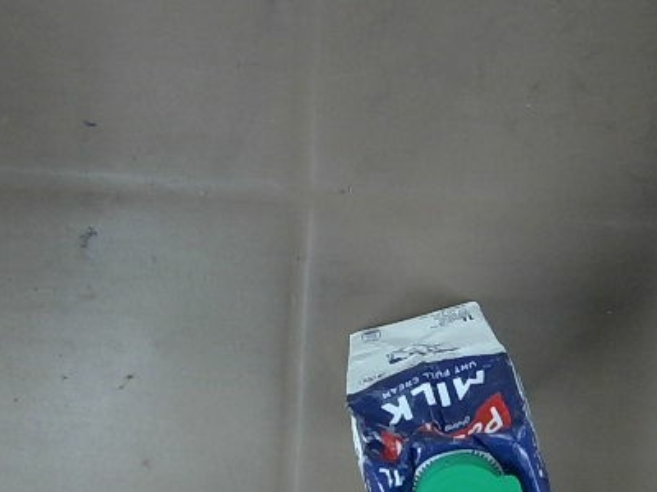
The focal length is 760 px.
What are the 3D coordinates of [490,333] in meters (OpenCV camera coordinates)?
(0.077, 0.042, 0.358)

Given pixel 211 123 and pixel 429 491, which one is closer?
pixel 429 491

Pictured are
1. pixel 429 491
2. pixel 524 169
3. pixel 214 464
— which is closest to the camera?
pixel 429 491

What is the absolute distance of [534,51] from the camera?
0.41 m

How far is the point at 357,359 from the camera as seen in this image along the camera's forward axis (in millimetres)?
378

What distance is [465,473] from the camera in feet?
0.80

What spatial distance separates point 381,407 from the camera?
30.7cm

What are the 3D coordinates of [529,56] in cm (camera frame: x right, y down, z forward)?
(10.9, -10.3, 41.0)

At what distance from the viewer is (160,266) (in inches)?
16.97

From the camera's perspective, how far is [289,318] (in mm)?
432

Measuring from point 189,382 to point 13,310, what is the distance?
0.347 feet

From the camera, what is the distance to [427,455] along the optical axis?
25.4cm

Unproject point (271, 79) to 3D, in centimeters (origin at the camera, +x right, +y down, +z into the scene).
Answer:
(-3.0, -9.0, 41.7)

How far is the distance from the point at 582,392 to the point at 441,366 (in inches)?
6.24

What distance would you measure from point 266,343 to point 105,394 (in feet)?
0.32

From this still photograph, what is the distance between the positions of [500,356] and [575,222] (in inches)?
5.61

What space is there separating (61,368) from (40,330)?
0.080 feet

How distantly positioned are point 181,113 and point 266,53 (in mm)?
57

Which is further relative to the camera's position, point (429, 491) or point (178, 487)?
point (178, 487)

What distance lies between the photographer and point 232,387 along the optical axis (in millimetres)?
437

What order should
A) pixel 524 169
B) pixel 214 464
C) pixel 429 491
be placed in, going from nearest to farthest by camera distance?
1. pixel 429 491
2. pixel 524 169
3. pixel 214 464

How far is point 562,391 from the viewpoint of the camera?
1.411 ft

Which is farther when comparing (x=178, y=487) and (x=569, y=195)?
(x=178, y=487)
